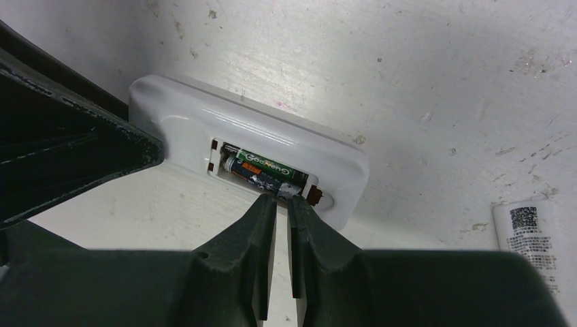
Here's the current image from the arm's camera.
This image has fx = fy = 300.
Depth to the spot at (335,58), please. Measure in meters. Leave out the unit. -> 0.136
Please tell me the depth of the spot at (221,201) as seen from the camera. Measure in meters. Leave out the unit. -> 0.192
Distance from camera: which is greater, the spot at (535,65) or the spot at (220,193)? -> spot at (220,193)
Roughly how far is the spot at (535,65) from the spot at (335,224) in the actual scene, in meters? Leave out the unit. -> 0.109
